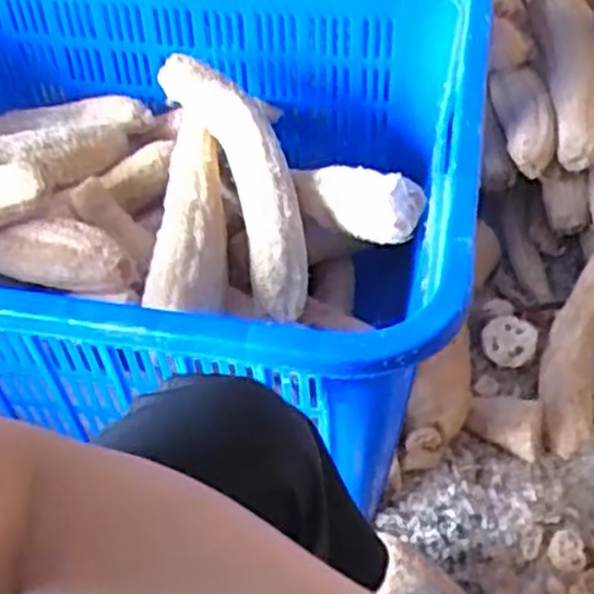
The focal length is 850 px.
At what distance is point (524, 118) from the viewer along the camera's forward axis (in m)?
1.110

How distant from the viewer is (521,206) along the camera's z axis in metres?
1.149

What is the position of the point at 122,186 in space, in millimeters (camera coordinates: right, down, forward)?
(-211, -134, 1026)

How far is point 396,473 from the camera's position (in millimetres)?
916

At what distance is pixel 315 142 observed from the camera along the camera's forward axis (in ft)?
3.767

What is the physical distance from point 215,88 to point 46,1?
29.1cm

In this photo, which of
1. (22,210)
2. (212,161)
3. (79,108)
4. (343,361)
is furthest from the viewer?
(79,108)

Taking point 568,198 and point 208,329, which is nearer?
point 208,329

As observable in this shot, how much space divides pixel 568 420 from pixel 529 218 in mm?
312

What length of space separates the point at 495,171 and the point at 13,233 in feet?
1.977

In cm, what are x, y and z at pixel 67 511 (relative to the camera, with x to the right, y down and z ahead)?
(-9.8, 9.1, 36.3)

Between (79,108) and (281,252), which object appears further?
(79,108)

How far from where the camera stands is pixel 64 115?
1061mm

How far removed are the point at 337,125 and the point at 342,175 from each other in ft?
0.696

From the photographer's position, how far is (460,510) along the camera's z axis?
0.903m

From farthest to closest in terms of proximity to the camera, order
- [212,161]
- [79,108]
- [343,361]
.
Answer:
[79,108] > [212,161] > [343,361]

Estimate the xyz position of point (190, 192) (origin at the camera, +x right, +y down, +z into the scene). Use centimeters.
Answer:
(-11.6, -11.4, 92.2)

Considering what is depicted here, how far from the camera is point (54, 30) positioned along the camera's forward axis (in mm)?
1090

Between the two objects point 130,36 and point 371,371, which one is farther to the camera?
point 130,36

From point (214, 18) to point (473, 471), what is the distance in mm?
618

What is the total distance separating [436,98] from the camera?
1.036m

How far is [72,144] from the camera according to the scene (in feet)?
3.217
